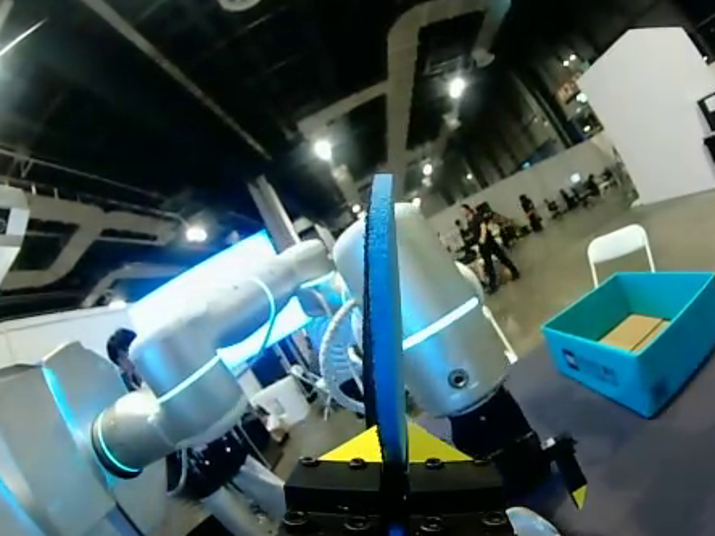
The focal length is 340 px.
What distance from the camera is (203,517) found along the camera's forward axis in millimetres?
1818

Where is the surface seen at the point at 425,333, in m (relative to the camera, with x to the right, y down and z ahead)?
(0.055, 0.053, 0.264)

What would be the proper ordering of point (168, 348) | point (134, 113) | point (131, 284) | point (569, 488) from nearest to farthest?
point (569, 488) → point (168, 348) → point (134, 113) → point (131, 284)

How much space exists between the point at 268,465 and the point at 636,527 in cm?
356.8

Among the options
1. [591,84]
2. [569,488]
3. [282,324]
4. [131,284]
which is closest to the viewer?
[569,488]

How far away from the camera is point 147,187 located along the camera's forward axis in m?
5.13

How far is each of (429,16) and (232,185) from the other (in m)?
4.71

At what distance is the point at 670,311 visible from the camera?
0.54 metres

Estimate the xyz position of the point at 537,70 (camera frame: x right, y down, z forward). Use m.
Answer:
(3.637, -4.393, 5.626)

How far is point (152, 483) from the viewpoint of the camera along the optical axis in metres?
0.44

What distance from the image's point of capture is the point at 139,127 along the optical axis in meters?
4.09

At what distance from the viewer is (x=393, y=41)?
4.86 m

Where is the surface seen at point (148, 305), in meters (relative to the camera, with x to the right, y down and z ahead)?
(-1.263, 0.187, 1.756)

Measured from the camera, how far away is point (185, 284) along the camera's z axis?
6.036 feet

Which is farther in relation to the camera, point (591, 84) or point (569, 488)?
point (591, 84)

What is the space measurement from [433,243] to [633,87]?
5.82m

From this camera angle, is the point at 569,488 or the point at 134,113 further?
the point at 134,113

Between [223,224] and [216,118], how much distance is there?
89.14 inches

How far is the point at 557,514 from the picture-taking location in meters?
0.34

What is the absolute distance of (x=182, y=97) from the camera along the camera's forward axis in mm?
4135

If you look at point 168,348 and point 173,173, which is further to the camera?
point 173,173

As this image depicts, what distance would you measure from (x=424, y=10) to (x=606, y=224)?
4.77 m

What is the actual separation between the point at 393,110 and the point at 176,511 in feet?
23.08
